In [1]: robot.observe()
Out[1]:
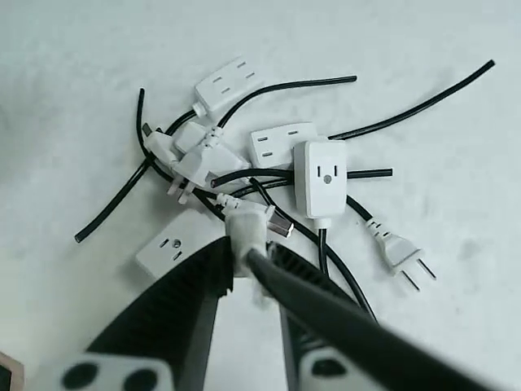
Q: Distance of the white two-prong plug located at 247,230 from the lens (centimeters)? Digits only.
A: 12.8
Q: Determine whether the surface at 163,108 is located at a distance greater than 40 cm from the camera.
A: nope
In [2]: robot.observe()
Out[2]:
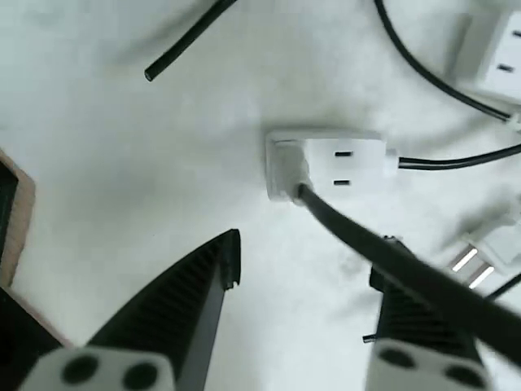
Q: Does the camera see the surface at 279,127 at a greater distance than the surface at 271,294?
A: nope
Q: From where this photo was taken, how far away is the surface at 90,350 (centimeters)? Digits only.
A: 7.6
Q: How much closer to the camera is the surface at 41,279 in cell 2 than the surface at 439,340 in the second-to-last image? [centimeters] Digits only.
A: 4.0
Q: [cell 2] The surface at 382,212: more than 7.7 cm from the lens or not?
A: yep
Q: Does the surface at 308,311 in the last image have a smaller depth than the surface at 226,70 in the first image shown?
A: yep
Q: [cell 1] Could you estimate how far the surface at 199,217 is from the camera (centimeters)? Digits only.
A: 25.0
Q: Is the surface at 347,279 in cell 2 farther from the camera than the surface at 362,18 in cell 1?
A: nope
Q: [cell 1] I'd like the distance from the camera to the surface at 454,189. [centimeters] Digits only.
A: 25.1
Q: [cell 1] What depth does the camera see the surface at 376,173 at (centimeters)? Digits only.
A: 25.0
